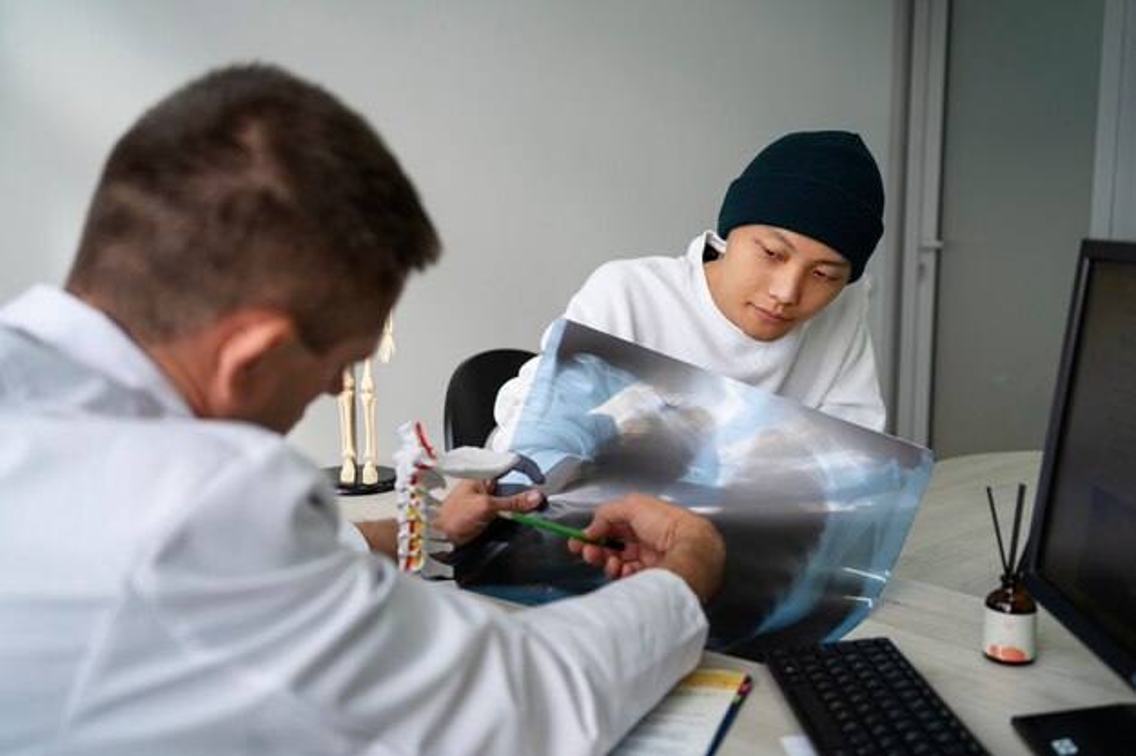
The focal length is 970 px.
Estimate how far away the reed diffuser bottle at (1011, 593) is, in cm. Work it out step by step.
Edges: (1019, 483), (1014, 665)
True span ≈ 18.1 cm
Span in the image = sqrt((1019 - 1014)^2 + (665 - 483)^2) = 182 px
Depth = focal length * true span / span in the image = 970 * 18.1 / 182 = 96.5 cm
